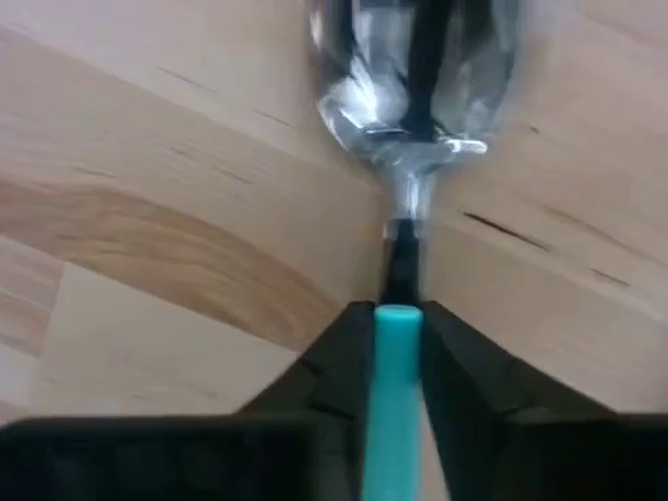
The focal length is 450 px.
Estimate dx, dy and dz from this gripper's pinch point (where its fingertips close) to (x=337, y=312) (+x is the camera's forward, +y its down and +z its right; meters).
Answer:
(0.015, -0.002, -0.016)

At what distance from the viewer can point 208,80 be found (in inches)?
4.23

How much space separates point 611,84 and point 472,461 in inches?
3.57

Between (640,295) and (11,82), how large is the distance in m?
0.169

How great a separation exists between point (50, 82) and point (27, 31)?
1.2 centimetres

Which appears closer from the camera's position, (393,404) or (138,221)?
(393,404)

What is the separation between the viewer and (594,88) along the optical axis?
0.339 ft

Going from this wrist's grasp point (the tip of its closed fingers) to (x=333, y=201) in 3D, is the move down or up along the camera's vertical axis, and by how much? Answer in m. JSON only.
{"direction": "up", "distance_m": 0.031}

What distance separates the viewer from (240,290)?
0.403ft

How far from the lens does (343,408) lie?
2.39 inches

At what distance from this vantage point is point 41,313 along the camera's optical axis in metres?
0.128

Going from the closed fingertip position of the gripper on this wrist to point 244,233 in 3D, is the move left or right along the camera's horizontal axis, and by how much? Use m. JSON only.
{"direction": "left", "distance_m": 0.040}

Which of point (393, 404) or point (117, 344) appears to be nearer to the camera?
point (393, 404)

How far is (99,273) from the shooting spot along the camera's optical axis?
4.85 inches

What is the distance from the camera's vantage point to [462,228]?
0.378 ft

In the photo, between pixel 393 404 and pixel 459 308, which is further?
pixel 459 308

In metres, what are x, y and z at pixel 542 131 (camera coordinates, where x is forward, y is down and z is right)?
(0.107, -0.029, 0.051)

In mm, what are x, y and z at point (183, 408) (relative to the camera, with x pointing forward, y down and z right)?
(135, 46, -44)

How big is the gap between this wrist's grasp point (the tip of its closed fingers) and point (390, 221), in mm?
26

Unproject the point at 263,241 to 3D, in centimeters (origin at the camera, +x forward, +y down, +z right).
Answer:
(11.8, -0.2, -1.8)

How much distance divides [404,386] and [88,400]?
96 millimetres

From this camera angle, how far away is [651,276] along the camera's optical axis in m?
0.117

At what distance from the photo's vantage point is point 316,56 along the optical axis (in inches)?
4.08

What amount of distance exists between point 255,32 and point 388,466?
0.102m
